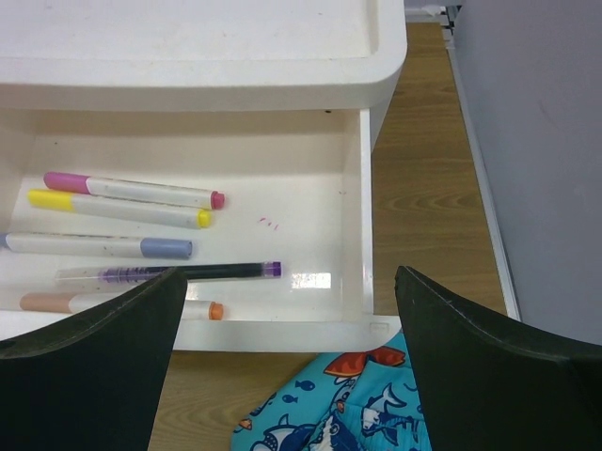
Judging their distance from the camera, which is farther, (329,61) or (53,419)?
(329,61)

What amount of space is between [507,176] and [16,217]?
51.3 centimetres

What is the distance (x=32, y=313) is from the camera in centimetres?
16.9

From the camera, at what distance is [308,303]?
9.30 inches

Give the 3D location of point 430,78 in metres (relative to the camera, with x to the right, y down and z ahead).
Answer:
(0.176, -0.207, 0.510)

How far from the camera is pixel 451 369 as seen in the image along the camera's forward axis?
0.09 metres

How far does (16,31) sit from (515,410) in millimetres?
280

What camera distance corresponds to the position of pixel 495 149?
493 millimetres

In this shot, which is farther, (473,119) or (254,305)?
(473,119)

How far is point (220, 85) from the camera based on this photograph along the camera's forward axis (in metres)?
0.18

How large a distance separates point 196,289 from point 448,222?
12.32 inches

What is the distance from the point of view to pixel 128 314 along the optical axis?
0.331ft

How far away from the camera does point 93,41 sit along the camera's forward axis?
203 millimetres

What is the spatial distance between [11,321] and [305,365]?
26.3cm

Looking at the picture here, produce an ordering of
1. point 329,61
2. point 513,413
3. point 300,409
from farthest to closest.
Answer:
point 300,409, point 329,61, point 513,413

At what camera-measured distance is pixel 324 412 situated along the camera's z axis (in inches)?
13.22

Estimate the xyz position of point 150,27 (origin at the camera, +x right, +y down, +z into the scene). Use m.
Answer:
(-0.087, -0.113, 0.207)
